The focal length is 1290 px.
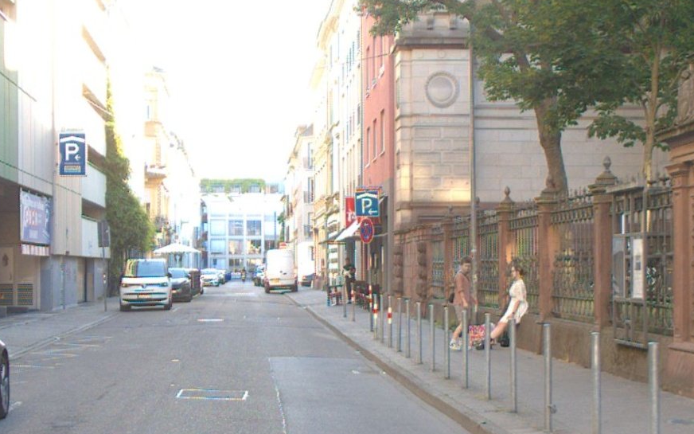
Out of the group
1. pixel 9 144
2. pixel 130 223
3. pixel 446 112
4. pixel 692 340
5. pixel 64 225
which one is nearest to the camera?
pixel 692 340

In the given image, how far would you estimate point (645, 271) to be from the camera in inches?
633

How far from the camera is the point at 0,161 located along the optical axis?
35948 millimetres

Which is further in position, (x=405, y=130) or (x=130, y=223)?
(x=130, y=223)

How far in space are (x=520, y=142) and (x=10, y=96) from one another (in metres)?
16.0

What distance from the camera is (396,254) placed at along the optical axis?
41.8 m

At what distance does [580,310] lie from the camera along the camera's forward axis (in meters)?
21.6

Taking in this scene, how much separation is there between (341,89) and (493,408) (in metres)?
52.0

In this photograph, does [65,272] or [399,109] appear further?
[65,272]

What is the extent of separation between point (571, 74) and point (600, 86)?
112cm

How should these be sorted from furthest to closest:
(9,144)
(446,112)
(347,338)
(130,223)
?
(130,223) > (446,112) > (9,144) > (347,338)

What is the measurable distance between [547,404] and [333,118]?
56211 millimetres

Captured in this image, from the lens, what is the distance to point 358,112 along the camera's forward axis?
55430mm

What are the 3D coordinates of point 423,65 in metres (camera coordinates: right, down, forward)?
(2.37, -4.50, 40.58)

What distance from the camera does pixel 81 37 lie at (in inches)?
2094

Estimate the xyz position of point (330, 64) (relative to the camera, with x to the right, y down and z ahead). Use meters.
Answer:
(-0.96, -8.19, 72.94)

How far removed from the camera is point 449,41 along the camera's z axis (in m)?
40.4

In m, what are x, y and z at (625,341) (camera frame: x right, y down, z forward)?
(3.59, 1.53, 16.78)

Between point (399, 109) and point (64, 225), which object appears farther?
point (64, 225)

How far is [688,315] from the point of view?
1471 cm

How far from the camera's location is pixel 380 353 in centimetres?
2344

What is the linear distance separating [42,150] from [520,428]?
3351 cm

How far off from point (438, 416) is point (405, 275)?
2619cm
